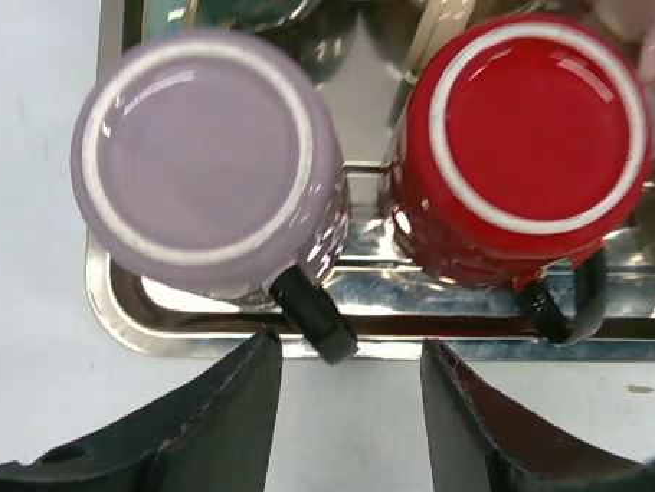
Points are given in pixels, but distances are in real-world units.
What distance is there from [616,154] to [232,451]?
0.15 meters

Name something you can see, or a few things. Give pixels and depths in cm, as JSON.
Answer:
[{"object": "lilac mug", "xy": [209, 150], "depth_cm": 17.0}, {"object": "red mug", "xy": [531, 125], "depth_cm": 17.7}]

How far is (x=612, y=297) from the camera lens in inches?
9.90

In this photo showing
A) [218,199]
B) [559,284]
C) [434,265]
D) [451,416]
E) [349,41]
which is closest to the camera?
[451,416]

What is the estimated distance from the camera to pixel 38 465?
0.07 meters

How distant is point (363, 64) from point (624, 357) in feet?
0.60

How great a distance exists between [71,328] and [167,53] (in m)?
0.14

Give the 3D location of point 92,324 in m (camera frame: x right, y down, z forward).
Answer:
(-0.104, 0.035, 0.257)

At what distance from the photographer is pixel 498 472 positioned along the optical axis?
6.1cm

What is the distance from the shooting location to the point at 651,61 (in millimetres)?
241

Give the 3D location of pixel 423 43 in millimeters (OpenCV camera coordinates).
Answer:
(37, -77, 217)

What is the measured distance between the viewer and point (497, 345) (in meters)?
0.25

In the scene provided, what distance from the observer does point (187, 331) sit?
25.0 centimetres

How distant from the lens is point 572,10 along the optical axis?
27.5cm

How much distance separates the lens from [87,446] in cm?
7.9

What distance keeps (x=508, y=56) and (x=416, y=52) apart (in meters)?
0.05

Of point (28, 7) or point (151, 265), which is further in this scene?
point (28, 7)
